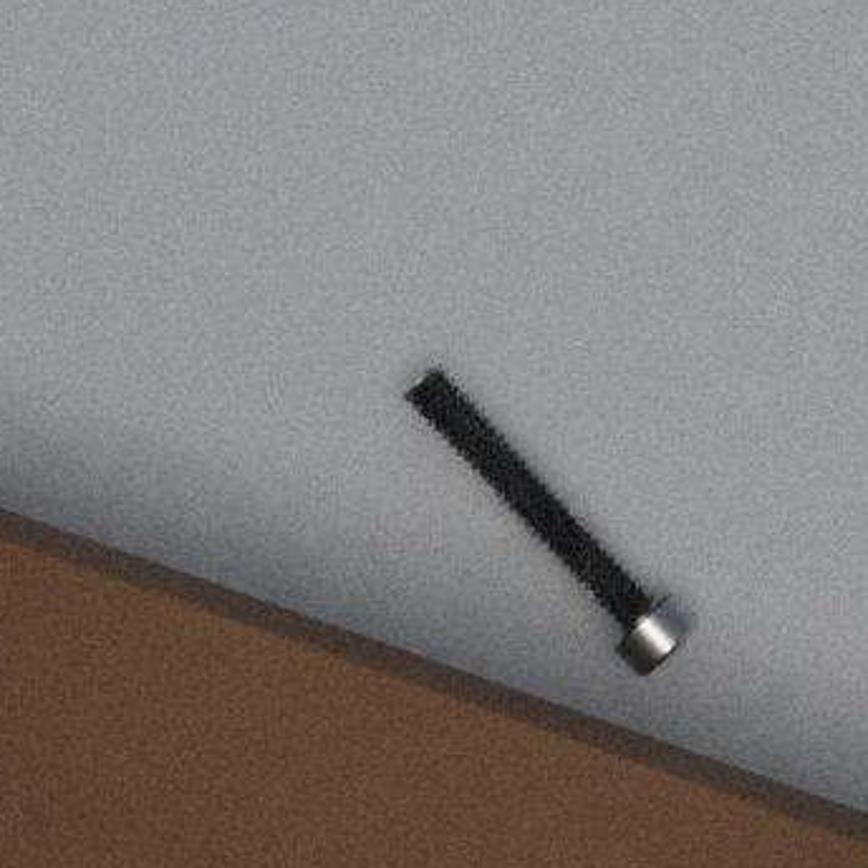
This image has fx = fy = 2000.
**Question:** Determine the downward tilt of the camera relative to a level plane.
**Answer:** 85°

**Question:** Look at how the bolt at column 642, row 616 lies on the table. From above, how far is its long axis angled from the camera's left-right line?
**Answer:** 47°

